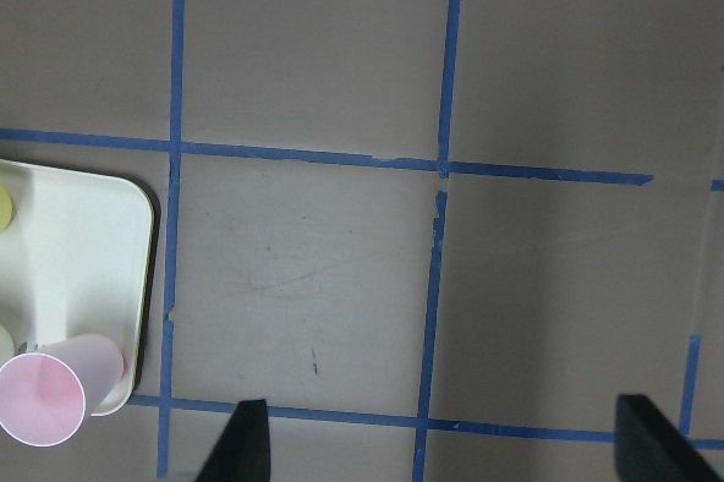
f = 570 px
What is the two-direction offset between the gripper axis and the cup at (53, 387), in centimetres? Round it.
Left 30 centimetres, down 13 centimetres.

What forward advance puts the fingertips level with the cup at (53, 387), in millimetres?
About 302 millimetres.

